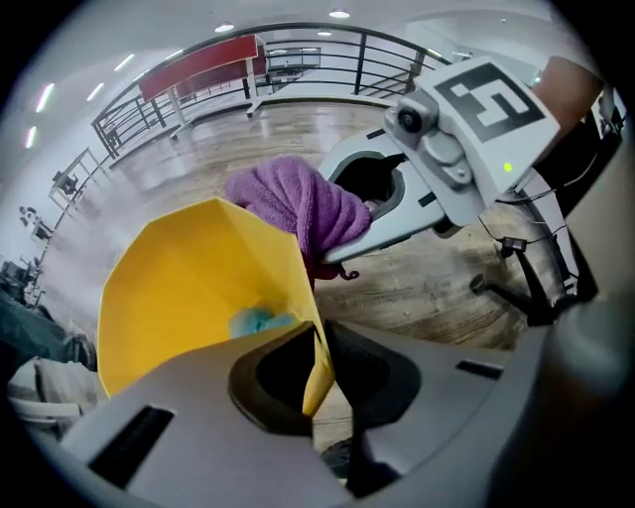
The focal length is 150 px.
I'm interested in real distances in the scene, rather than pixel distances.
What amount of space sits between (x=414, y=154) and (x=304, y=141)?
0.877 m

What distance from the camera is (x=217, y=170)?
62.6 cm

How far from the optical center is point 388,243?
0.367 ft

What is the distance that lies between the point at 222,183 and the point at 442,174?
75.0 cm

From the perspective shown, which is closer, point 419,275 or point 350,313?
point 350,313

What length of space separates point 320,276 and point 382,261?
32.9 centimetres

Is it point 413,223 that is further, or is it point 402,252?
point 402,252

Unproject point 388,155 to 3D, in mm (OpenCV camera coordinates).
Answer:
(62, -83, 111)

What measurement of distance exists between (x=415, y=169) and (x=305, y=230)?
0.107 m

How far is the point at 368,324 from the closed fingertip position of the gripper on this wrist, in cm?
27.8

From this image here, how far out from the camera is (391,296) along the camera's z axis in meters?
0.362

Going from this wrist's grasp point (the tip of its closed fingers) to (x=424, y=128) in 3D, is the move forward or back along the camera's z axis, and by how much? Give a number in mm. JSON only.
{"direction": "back", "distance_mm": 26}

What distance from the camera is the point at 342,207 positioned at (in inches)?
4.35

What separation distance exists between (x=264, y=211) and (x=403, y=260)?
42.8 centimetres

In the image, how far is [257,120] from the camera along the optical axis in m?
1.003

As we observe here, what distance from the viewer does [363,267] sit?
40.1 cm

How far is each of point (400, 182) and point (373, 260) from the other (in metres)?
0.327

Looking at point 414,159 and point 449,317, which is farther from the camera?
point 449,317

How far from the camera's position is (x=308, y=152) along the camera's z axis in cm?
69.2

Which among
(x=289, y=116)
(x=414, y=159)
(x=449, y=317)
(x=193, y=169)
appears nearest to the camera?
(x=414, y=159)

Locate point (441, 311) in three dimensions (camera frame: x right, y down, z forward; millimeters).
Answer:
(349, 172, 337)

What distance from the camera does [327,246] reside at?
0.381 ft

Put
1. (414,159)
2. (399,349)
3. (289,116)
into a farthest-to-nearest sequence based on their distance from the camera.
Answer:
1. (289,116)
2. (414,159)
3. (399,349)

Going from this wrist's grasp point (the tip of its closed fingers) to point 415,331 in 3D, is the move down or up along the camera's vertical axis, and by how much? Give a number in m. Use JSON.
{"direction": "down", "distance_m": 0.155}

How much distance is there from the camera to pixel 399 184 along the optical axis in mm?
110

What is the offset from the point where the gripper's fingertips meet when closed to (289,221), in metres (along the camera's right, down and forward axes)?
(-0.029, -0.075, 0.000)

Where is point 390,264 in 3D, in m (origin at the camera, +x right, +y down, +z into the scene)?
(0.209, 0.040, 0.406)
